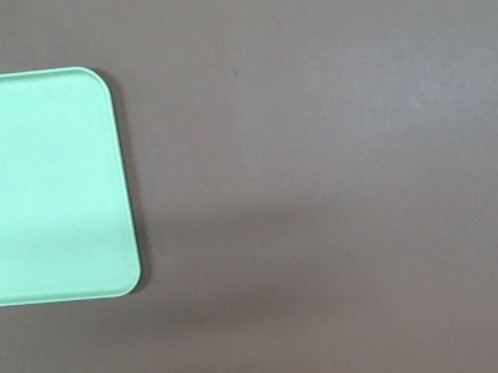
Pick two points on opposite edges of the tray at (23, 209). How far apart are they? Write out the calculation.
Physical span ~ 26.8 cm
Edge pixels: (10, 75), (29, 302)
Span in the image = sqrt((29 - 10)**2 + (302 - 75)**2) = 228 px
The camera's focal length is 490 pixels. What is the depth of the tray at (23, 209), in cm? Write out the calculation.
Distance from the camera = focal length * physical span / span in the image = 490 * 26.8 / 228 = 57.6 cm
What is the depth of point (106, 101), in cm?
54.6
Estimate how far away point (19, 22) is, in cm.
53.3
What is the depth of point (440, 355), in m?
0.610
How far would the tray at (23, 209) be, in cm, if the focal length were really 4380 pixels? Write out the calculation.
Distance from the camera = focal length * physical span / span in the image = 4380 * 26.8 / 228 = 514.8 cm
